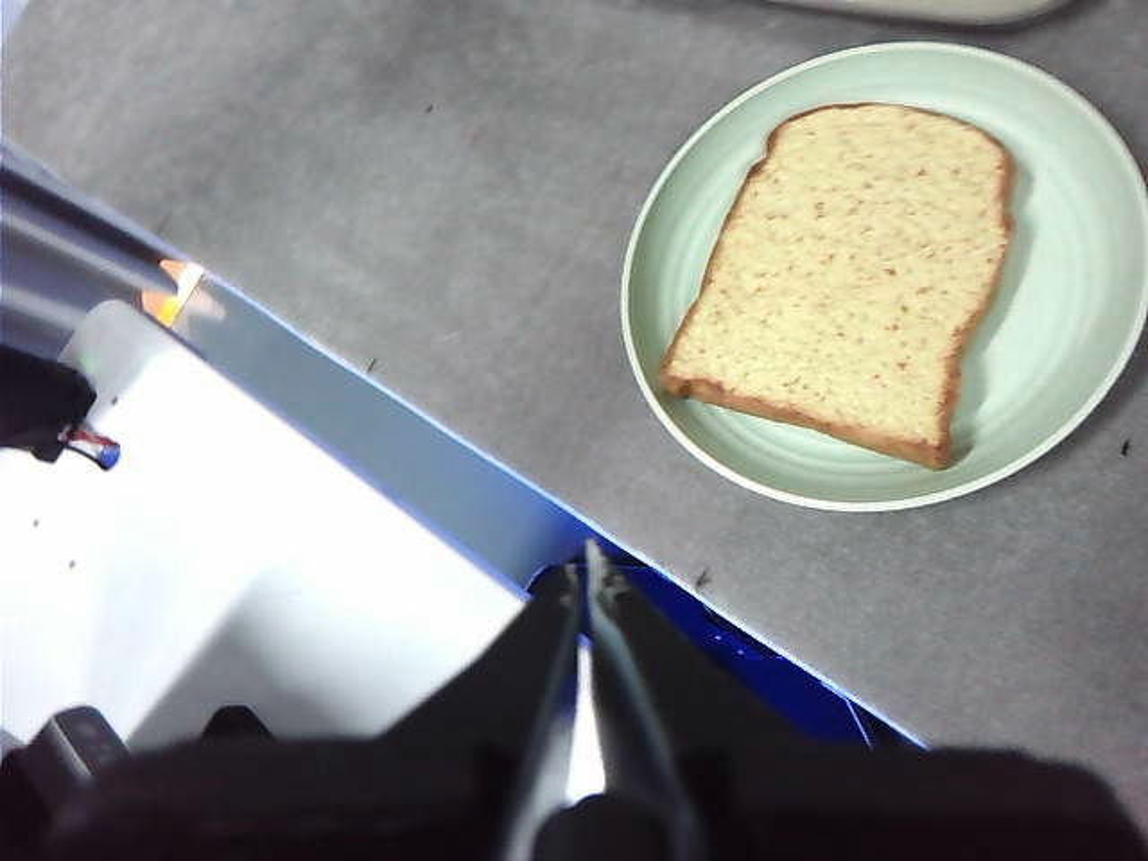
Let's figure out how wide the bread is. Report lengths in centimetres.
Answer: 10.9 centimeters
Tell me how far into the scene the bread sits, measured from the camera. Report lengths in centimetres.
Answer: 32.1 centimeters
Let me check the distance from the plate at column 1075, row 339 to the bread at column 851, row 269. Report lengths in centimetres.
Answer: 8.3 centimeters
